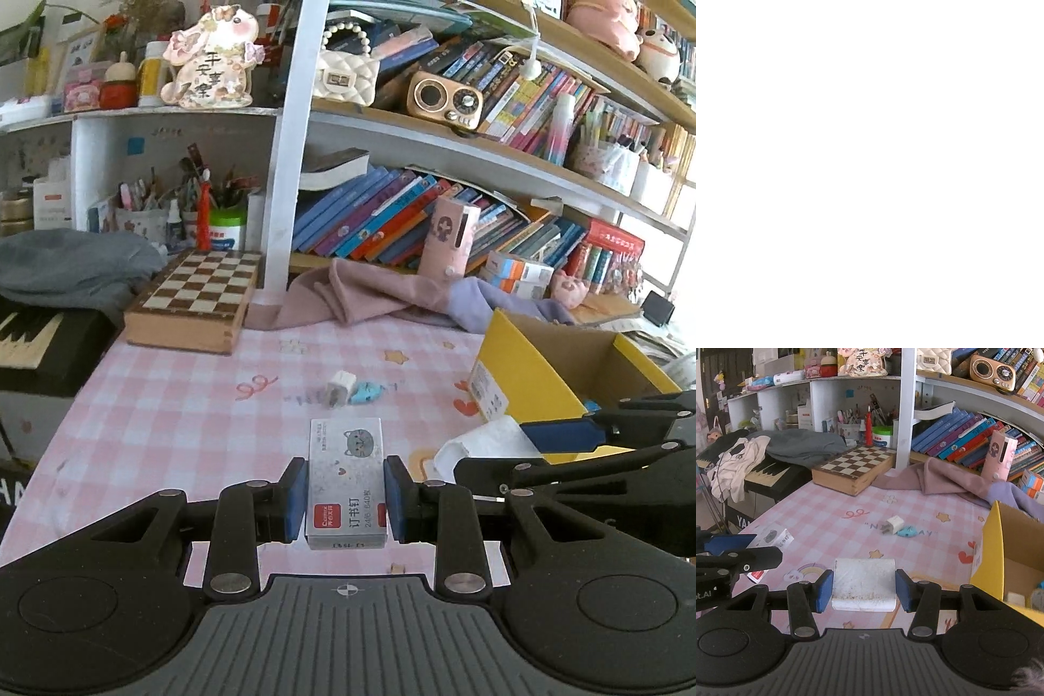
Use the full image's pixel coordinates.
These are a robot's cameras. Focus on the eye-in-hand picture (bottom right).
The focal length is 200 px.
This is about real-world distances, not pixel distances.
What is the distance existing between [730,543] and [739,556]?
44mm

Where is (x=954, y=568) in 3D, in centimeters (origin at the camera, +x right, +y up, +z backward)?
(15.8, -8.5, -34.2)

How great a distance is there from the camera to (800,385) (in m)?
0.914

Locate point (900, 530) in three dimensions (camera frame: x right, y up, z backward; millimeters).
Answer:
(63, -18, -407)

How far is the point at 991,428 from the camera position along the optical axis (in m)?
0.497

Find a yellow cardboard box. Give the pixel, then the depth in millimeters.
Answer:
[1001, 536], 235 millimeters

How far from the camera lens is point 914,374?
1.456 ft

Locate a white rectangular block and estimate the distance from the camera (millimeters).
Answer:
(864, 581), 135 millimeters

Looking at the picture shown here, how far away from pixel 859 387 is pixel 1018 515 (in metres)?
0.876

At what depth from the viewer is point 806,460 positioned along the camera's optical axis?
581mm

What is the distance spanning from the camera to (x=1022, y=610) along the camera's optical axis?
0.151m

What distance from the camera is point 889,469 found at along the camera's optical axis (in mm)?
642

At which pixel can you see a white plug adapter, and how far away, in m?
(892, 525), 0.392 m

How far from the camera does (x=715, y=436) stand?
148.7cm

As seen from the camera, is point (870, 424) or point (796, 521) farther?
point (870, 424)

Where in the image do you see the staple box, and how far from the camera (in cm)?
(785, 538), 16.6 cm

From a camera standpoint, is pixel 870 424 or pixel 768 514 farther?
pixel 870 424

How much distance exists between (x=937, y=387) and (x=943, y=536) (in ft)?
2.113

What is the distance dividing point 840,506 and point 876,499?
0.094 meters

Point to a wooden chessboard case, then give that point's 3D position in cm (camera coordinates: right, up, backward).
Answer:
(855, 466), at (-4.0, 15.5, -54.1)

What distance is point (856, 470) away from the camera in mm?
521

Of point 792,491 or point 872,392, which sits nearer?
point 792,491
